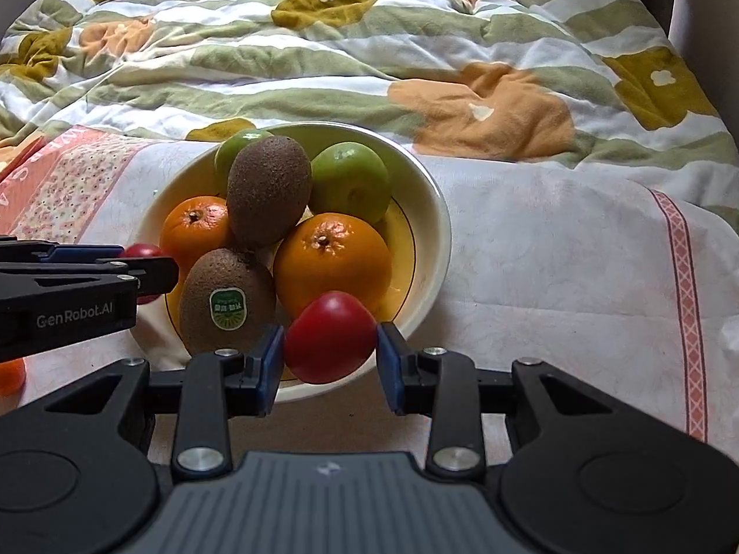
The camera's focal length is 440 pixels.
Edge to edge, the darker kiwi at (269,175) spans 0.045 meters.
The Euclidean distance from the cream oval bowl at (419,209) to the darker kiwi at (269,175) measures 0.095 meters.
The range from the camera to the darker kiwi at (269,175) is 0.223 meters.
